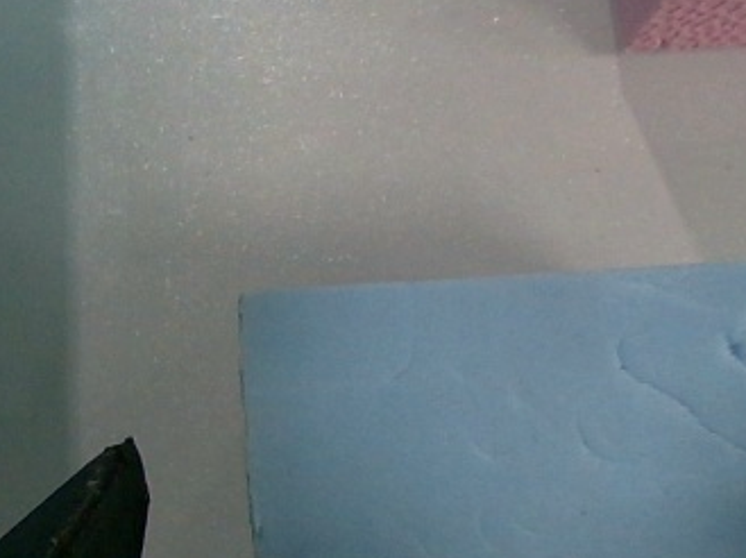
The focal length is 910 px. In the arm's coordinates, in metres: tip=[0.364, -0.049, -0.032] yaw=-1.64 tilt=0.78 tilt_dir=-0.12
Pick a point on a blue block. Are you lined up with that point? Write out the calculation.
Blue block: at (552, 497)
Going straight down, the gripper lands at: (486, 430)
Offset right in the image ≈ 0.004 m
Offset up in the image ≈ -0.007 m
Image right, in the arm's axes = (cos(yaw), sin(yaw)) = (cos(-1.64), sin(-1.64)) = (-0.069, -0.998)
Image up, in the arm's axes = (-sin(yaw), cos(yaw)) = (0.998, -0.069)
Move = offset right · image right + offset up · image up = 0.004 · (-0.069, -0.998) + (-0.007) · (0.998, -0.069) = (-0.007, -0.004) m
Target = tip + move = (0.364, -0.049) + (-0.007, -0.004) = (0.357, -0.053) m
Distance to move = √((-0.007)² + (-0.004)²) = 0.008 m
Lined up (within 0.02 m)? 0.008 < 0.02, so yes
